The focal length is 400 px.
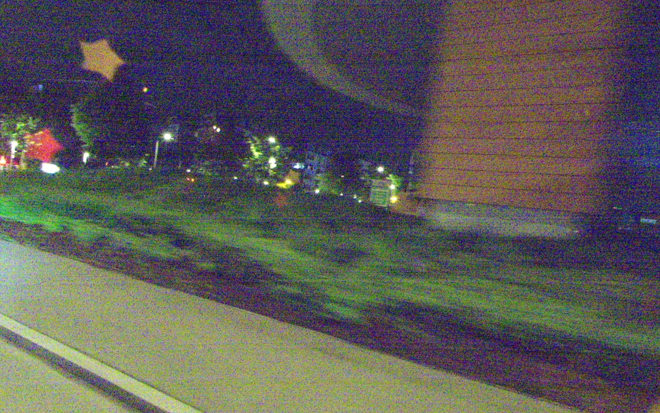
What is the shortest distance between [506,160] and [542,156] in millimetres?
591

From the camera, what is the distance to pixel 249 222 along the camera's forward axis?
8.88 metres

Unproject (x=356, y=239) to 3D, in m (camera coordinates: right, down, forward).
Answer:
(0.47, 0.58, 7.04)

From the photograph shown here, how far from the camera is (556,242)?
6.84 metres

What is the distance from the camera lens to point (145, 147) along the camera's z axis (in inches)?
1620

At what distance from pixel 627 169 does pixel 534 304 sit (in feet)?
108

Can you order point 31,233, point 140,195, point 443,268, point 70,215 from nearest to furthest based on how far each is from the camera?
point 443,268
point 31,233
point 70,215
point 140,195

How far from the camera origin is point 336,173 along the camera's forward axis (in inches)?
2848

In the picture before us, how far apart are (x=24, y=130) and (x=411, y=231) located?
7224 centimetres

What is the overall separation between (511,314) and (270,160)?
54116 millimetres

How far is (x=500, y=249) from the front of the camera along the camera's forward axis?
6.34 meters

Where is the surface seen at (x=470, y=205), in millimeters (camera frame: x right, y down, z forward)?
(2796, -10, 7809)

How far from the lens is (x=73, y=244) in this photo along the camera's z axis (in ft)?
29.4

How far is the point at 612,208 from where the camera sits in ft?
101

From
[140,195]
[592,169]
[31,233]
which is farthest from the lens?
[140,195]

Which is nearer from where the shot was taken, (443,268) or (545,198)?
(443,268)

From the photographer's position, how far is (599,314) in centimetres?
440

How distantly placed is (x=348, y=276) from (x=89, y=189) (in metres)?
11.7

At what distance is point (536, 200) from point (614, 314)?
3.01 metres

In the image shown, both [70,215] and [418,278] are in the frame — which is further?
[70,215]

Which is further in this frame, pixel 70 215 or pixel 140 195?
pixel 140 195

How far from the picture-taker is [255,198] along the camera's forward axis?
34.1 feet

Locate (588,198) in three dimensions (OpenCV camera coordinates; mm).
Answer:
(4403, -134, 6663)
